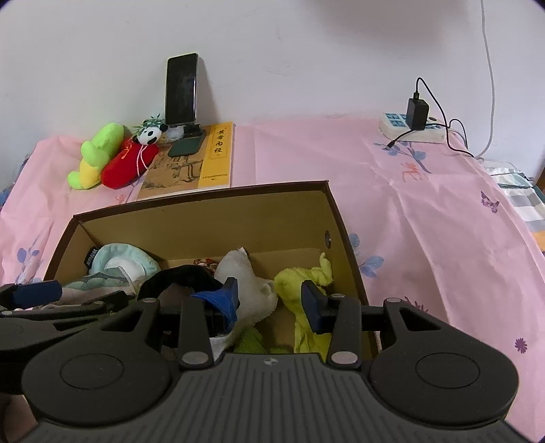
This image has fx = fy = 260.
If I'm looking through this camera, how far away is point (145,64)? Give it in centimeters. About 43.5 centimeters.
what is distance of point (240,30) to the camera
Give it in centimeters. About 41.3 centimeters.
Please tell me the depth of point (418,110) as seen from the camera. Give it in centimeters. About 43.1 centimeters.
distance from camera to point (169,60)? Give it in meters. About 0.433 meters.
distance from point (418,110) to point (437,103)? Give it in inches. About 6.9 inches.
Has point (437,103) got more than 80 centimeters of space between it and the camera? No.
